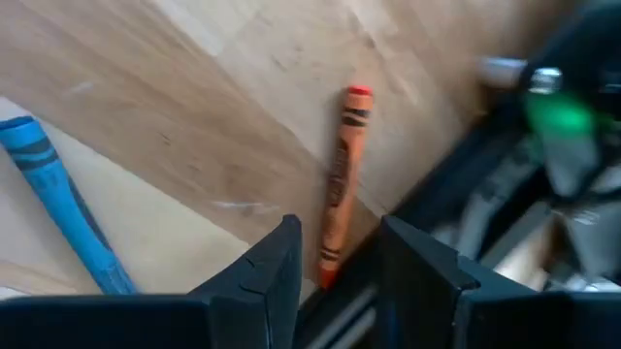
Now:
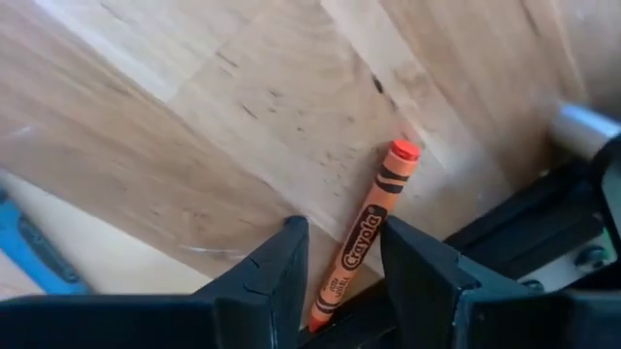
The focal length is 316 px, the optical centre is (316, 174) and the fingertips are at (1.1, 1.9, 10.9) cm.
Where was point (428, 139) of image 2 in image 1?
[405, 85]
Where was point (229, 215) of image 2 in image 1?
[259, 166]
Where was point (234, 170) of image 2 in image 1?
[264, 119]
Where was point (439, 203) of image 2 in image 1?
[415, 142]
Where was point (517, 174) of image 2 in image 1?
[465, 114]
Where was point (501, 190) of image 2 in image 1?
[455, 128]
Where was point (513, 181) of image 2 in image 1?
[463, 121]
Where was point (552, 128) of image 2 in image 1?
[482, 74]
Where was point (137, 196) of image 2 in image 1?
[178, 150]
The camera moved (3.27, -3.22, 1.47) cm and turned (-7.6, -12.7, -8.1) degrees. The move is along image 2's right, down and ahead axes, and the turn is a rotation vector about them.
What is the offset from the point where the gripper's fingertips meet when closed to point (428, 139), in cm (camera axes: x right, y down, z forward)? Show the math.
In image 1: (405, 85)
Lens distortion: small
Corrected for the turn = (405, 85) rotated by (7.6, 12.7, 8.1) degrees = (511, 47)
Disparity in y = 47 - 139 = -92 px
Pixels from centre = 47 - 174 = -127 px
Depth = (focal length * move down - pixels from centre * move ahead) / disparity = (316 * (-3.22) - (-127) * 1.47) / (-92) = (-1017.52 - (-186.69)) / (-92) = -830.83 / (-92) = 9.0 cm
Right of the camera = (x - centre x) * depth / focal length = (428 - 316) * 9.0 / 316 = 3.2 cm
Down from the camera = (y - centre y) * depth / focal length = (139 - 174) * 9.0 / 316 = -1.0 cm
Offset = (right, down, depth) - fingertips = (3.2, -1.0, 9.0) - (1.1, 1.9, 10.9) = (2.1, -2.9, -1.9) cm
If I closed now, would that point be between the fingertips? no
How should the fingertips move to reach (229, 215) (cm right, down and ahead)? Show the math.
In image 1: (259, 166)
Lens distortion: small
Corrected for the turn = (259, 166) rotated by (7.6, 12.7, 8.1) degrees = (334, 121)
Disparity in x = 334 - 229 = 105 px
Pixels from centre = 334 - 316 = 18 px
Depth = (focal length * move right - pixels from centre * move ahead) / disparity = (316 * 3.27 - 18 * 1.47) / 105 = (1033.32 - 26.46) / 105 = 1006.86 / 105 = 9.6 cm
Right of the camera = (x - centre x) * depth / focal length = (229 - 316) * 9.6 / 316 = -2.6 cm
Down from the camera = (y - centre y) * depth / focal length = (215 - 174) * 9.6 / 316 = 1.2 cm
Offset = (right, down, depth) - fingertips = (-2.6, 1.2, 9.6) - (1.1, 1.9, 10.9) = (-3.7, -0.7, -1.3) cm
If I closed now, would that point be between the fingertips? maybe
